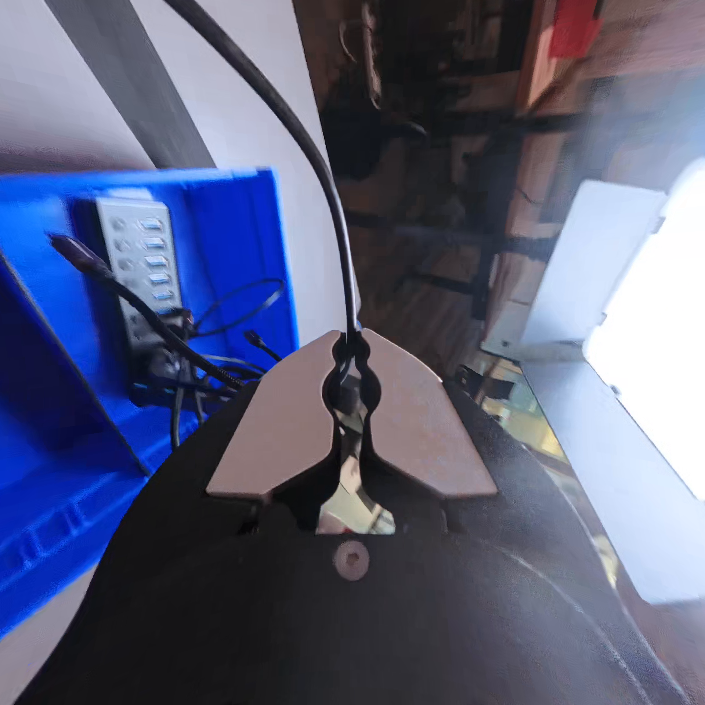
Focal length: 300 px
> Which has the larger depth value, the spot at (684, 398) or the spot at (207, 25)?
the spot at (684, 398)
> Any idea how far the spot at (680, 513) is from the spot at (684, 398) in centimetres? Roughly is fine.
9 centimetres
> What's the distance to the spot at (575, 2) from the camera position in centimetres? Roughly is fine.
90 centimetres
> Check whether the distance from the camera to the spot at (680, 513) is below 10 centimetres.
nope
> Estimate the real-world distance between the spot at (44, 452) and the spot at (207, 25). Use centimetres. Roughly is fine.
31 centimetres
